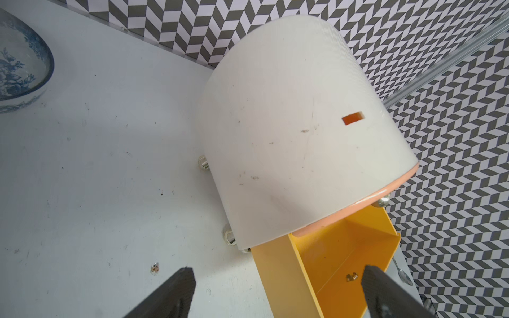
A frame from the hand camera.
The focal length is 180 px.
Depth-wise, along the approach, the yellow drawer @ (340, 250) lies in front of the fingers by 5.6 in.
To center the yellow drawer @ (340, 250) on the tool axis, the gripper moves 4.8 in to the right and 6.2 in down.
